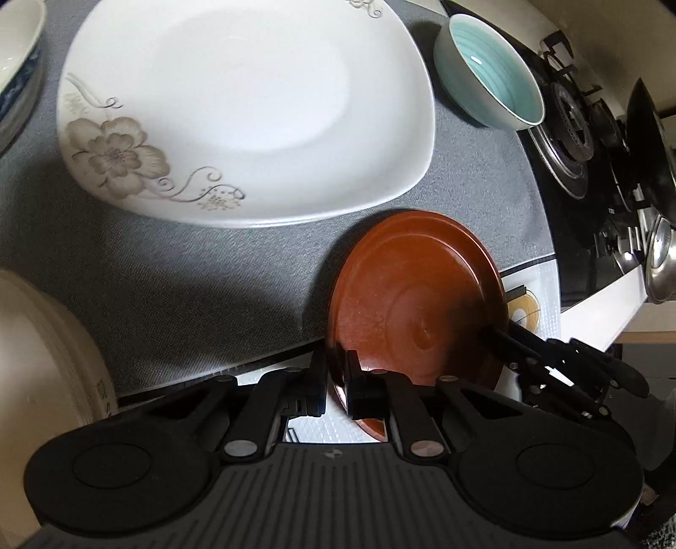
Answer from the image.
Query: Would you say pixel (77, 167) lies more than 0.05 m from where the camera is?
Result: Yes.
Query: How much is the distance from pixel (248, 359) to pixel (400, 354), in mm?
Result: Roughly 83 mm.
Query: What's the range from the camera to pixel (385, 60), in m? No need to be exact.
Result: Roughly 0.17 m.
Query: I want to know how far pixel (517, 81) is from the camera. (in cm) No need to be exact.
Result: Roughly 23 cm.
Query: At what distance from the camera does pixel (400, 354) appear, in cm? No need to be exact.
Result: Roughly 17 cm.
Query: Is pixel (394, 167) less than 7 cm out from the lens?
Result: No.
